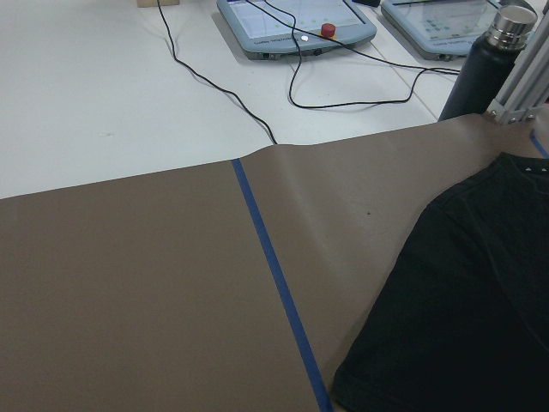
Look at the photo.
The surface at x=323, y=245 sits 408 mm from the camera.
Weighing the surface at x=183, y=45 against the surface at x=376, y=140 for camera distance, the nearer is the surface at x=376, y=140.
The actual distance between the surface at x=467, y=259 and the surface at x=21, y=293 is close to 426 mm.
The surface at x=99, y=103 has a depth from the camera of 671 mm.
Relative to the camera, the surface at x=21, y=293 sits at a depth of 352 mm.
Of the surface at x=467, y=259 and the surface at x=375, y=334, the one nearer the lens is the surface at x=375, y=334.
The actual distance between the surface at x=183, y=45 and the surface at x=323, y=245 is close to 588 mm.
